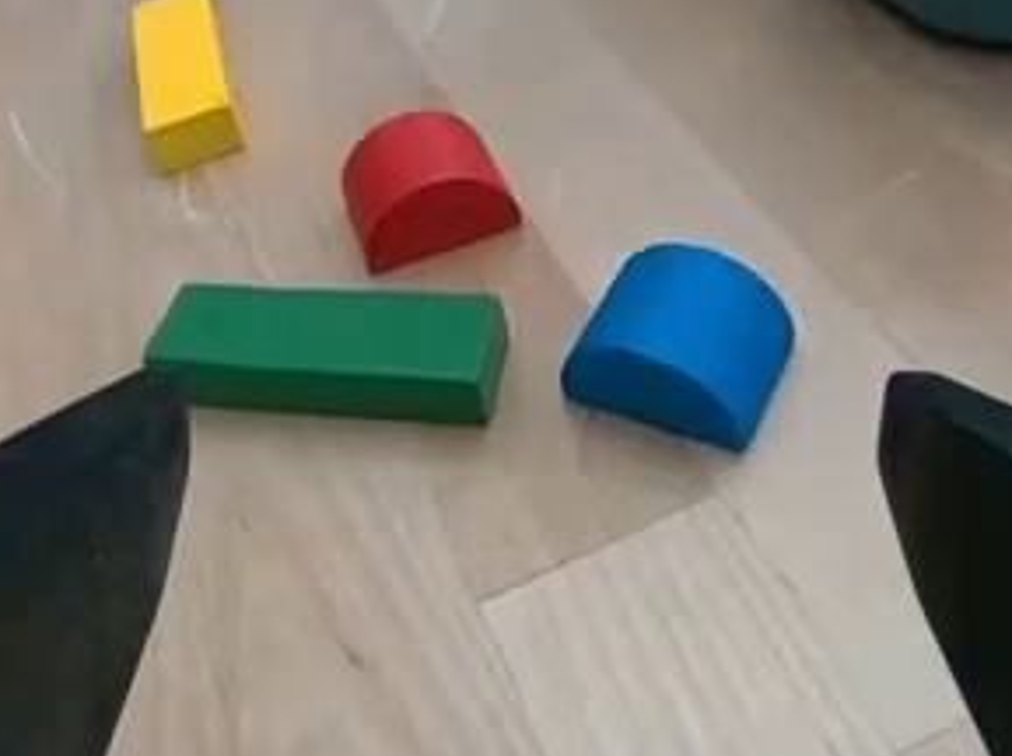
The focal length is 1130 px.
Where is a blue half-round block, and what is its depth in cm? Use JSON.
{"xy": [681, 351], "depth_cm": 20.3}
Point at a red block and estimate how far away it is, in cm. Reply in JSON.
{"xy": [425, 187], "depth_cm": 25.3}
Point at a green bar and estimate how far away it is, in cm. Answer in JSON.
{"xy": [337, 351], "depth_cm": 22.8}
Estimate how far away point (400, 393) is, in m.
0.22
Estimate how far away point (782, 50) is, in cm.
29.6
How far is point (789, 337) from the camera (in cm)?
21.7
